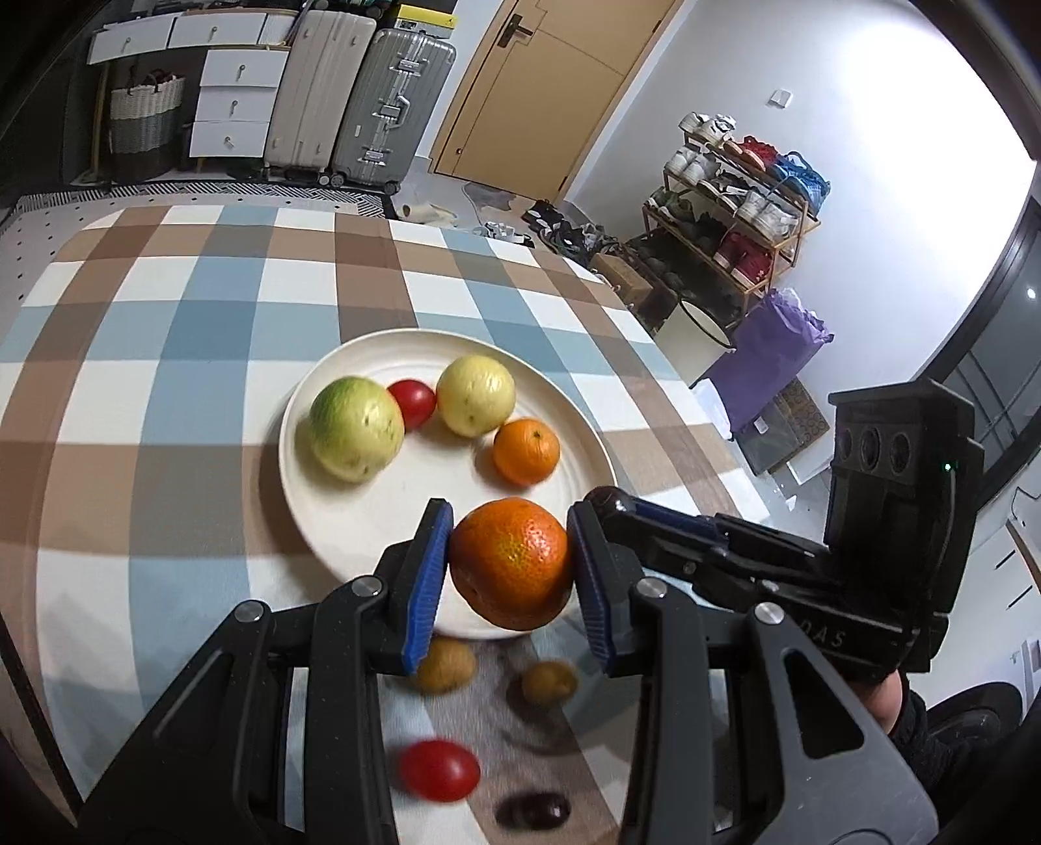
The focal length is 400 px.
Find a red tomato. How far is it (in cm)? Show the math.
Position in the image: (417, 403)
Edge pixels: (405, 380), (424, 421)
Size in pixels = √((424 - 405)² + (421 - 380)²) = 45 px
Actual size ≈ 2.6 cm
Distance = focal length × actual size / size in pixels = 400 × 2.6 / 45 = 23.1 cm
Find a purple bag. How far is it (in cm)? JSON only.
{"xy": [779, 335], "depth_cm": 111.6}
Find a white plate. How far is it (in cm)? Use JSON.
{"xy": [349, 523], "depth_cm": 18.0}
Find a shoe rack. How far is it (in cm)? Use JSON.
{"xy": [786, 250], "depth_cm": 119.0}
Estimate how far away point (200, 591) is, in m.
0.125
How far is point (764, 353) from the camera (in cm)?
117.6
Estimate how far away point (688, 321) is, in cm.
121.7
